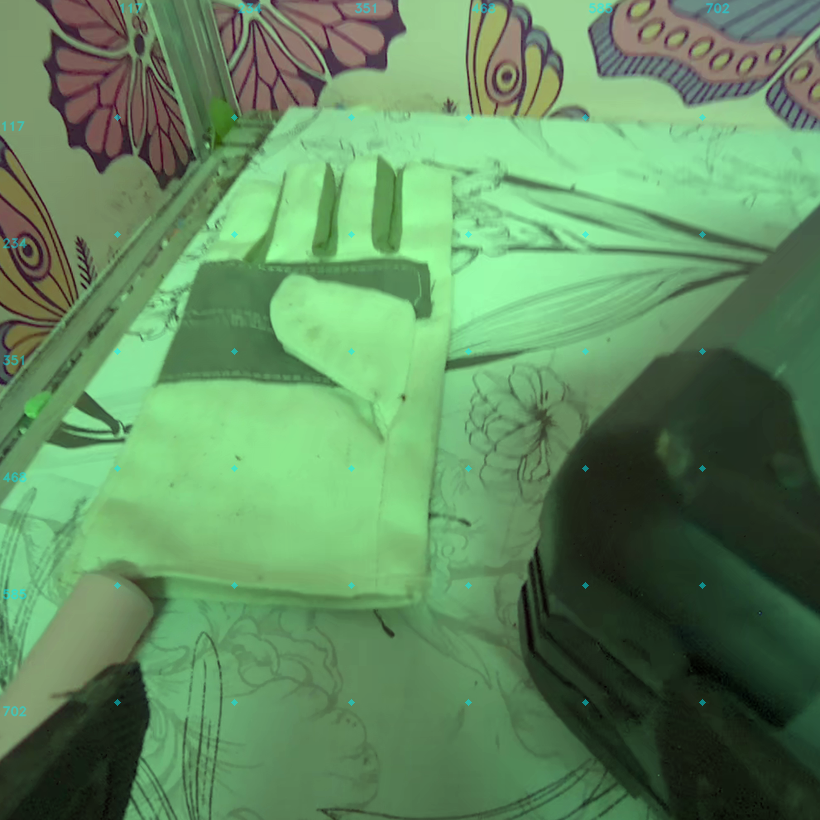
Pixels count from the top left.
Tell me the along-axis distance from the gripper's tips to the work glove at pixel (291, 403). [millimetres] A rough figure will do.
About 137 mm.
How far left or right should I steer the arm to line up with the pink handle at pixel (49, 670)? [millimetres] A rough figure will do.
Left: 103 mm.
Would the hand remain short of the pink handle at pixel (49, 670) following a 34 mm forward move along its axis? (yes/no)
Yes.
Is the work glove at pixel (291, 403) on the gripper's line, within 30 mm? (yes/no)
No.
